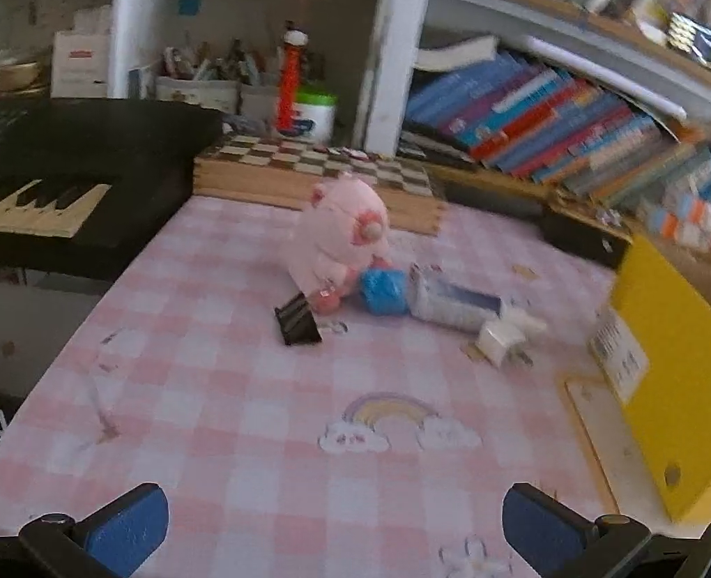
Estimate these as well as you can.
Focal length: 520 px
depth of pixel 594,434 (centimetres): 34
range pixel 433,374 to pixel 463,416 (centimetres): 4
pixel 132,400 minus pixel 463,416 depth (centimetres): -5
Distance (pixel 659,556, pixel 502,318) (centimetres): 34
